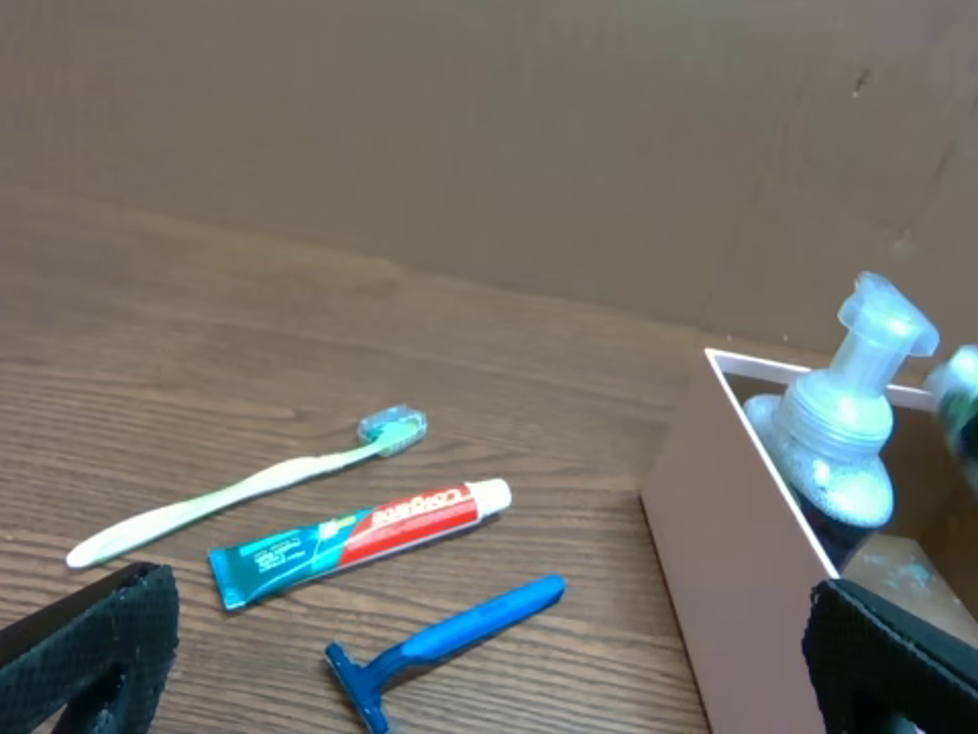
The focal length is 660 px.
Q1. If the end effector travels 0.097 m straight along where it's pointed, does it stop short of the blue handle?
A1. Yep

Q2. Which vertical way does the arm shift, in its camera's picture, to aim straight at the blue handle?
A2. Down

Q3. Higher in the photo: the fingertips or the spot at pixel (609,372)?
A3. The spot at pixel (609,372)

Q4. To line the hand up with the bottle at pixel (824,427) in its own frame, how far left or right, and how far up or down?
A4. 0.136 m right, then 0.066 m down

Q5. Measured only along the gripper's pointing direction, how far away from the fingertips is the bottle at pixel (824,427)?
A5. 0.159 m

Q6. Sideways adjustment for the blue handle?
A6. 0.011 m right

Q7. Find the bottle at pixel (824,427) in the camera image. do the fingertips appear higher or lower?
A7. Lower

